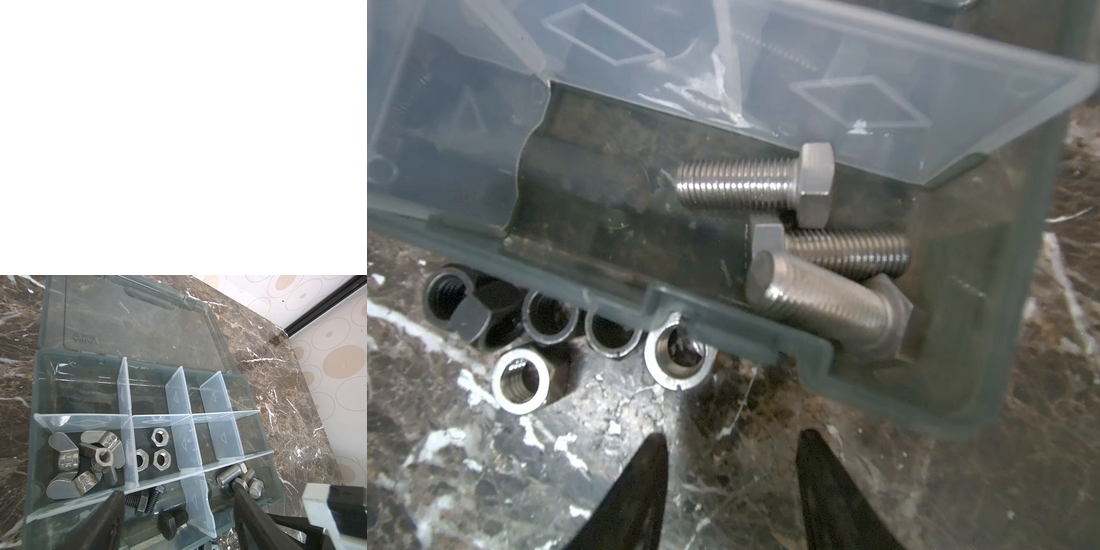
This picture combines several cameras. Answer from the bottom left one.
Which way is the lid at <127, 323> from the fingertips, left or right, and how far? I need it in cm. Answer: 8.2 cm left, more or less.
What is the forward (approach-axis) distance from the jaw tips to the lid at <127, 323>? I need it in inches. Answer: Close to 9.1 in.
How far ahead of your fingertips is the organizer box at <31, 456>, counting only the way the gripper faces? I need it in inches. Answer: 1.2 in.
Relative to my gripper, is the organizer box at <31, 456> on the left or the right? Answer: That's left.
